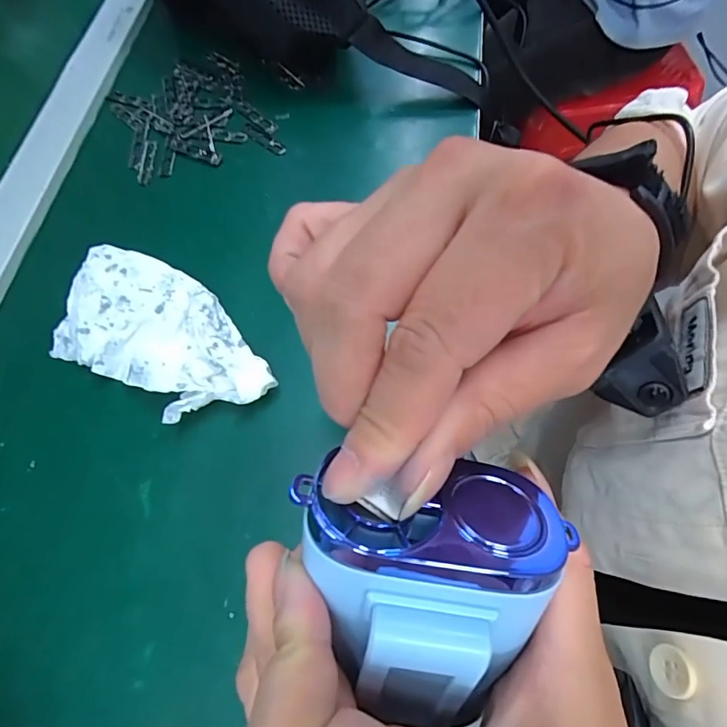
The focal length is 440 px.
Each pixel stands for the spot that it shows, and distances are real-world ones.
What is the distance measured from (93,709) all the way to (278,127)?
1.173ft

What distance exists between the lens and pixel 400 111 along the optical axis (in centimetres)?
33.5

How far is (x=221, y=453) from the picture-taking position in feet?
0.76

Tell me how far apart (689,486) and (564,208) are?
5.04 inches

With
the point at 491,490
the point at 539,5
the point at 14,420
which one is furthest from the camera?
the point at 539,5

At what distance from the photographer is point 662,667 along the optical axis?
0.15 meters

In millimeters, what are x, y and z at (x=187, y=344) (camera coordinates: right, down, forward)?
(-101, -11, 255)

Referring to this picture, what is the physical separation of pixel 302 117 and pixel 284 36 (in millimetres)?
51

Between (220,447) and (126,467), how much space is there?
52 mm

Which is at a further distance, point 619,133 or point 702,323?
point 619,133

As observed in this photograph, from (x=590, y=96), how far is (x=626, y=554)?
0.75m

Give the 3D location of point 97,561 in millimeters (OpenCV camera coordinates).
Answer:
(-131, 97, 219)

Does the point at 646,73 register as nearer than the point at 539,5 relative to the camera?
No

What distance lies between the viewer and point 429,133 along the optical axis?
0.32m

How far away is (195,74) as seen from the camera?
36.2 centimetres

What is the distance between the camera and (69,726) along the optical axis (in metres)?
0.19

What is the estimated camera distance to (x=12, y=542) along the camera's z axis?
225mm

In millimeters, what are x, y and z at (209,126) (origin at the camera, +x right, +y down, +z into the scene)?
(-116, -177, 333)

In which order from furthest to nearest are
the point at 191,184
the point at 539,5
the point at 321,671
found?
the point at 539,5
the point at 191,184
the point at 321,671

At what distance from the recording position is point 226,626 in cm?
20.3

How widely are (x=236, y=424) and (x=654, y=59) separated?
0.85 metres

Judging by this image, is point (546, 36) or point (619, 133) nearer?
point (619, 133)

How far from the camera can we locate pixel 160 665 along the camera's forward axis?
20.0 centimetres
